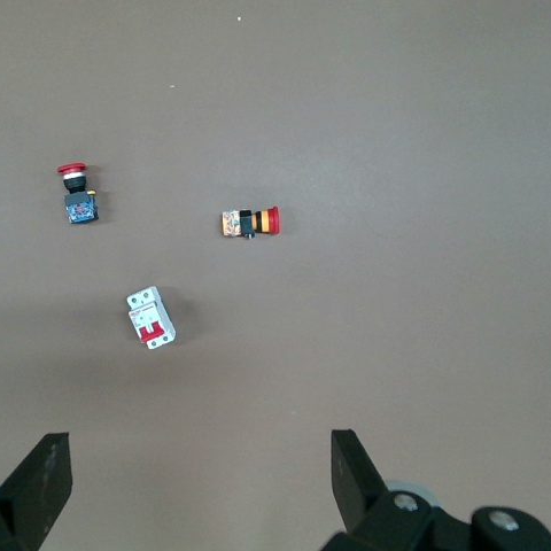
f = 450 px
<question>Would the gripper still be short of the breaker after advancing 300 millimetres in the direction it points? Reply YES or NO.</question>
<answer>YES</answer>
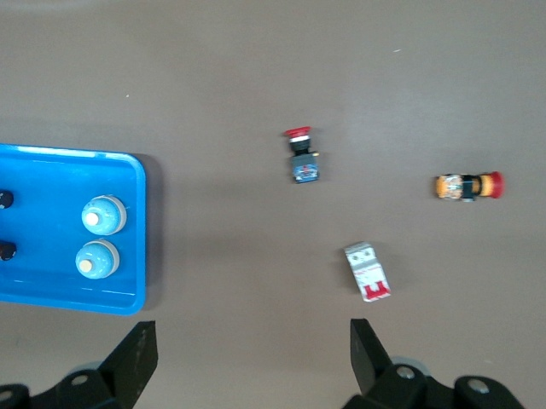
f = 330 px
<question>Would the gripper still be short of the bells after advancing 250 millimetres in the direction it points? Reply YES or NO.</question>
<answer>YES</answer>
